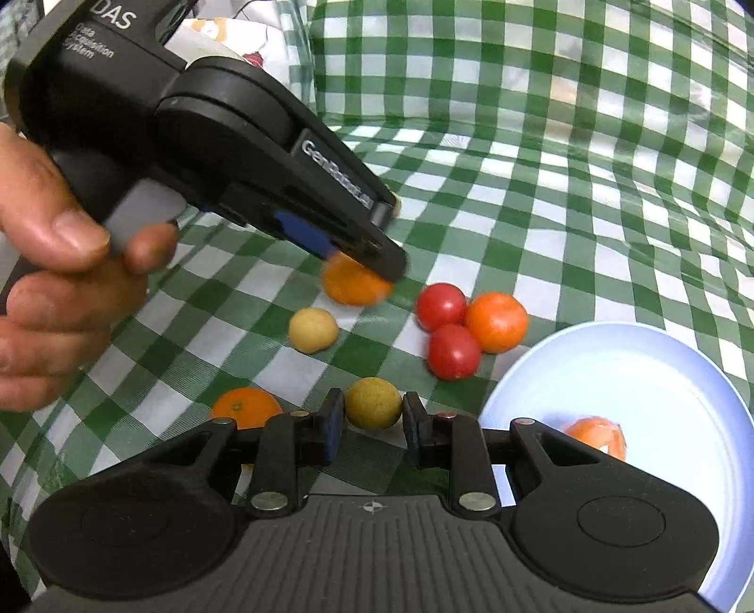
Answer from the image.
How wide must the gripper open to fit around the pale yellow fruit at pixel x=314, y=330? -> 0.03 m
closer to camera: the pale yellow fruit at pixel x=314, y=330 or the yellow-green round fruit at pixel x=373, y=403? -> the yellow-green round fruit
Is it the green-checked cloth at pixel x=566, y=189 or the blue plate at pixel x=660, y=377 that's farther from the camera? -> the green-checked cloth
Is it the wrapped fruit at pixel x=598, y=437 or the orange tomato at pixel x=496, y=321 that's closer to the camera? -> the wrapped fruit
